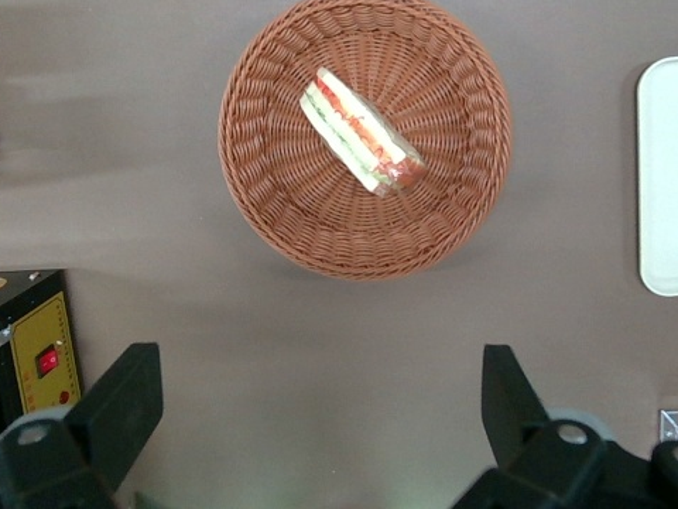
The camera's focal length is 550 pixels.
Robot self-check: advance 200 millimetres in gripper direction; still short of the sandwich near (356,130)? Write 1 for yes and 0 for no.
1
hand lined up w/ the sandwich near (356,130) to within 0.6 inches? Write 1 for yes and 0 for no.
0
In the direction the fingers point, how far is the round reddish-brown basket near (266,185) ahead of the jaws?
For the fingertips to be even with the round reddish-brown basket near (266,185), the arm must advance 42.7 centimetres.
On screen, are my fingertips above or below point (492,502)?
In the picture, the fingertips are above point (492,502).
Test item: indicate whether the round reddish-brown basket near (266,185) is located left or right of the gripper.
With respect to the fingers, the round reddish-brown basket near (266,185) is located on the left.
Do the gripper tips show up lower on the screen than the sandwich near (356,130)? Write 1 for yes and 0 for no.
1.
